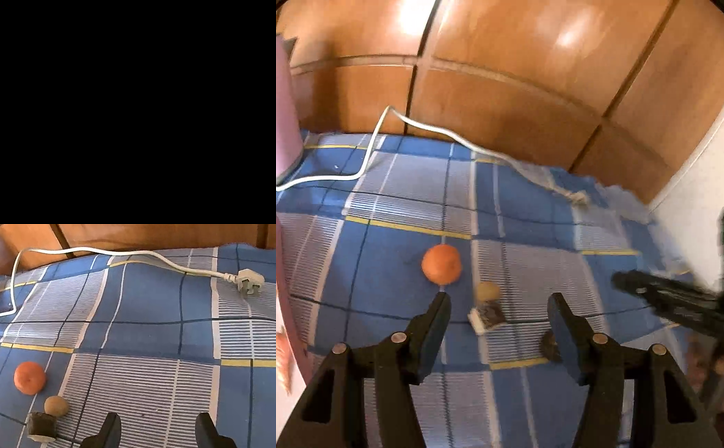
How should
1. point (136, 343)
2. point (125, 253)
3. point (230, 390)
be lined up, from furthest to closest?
point (125, 253)
point (136, 343)
point (230, 390)

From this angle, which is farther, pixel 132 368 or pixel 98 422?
pixel 132 368

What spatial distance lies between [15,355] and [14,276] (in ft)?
0.463

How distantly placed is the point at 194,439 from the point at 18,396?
22.9 cm

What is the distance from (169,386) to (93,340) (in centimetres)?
11.8

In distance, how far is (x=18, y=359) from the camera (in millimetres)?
297

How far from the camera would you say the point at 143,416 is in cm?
20.1

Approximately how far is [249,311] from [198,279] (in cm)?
8.8

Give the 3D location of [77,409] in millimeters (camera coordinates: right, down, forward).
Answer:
(-68, 79, 225)

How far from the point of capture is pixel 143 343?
9.97 inches

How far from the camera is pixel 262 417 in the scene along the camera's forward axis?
167 millimetres

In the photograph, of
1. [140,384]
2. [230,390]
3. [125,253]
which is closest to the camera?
[230,390]

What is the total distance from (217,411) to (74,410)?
0.151 m

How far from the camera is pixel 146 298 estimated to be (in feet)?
0.933

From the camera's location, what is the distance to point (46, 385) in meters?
0.255

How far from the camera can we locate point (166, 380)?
21.7cm

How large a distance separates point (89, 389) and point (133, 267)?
186mm

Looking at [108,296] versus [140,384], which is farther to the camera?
[108,296]

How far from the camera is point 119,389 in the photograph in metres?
0.226

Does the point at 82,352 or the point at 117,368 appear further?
the point at 82,352

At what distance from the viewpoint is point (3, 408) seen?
0.821ft

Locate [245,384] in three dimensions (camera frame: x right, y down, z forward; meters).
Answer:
(0.104, 0.046, 0.191)

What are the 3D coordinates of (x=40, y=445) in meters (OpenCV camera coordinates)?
(-0.114, 0.120, 0.207)
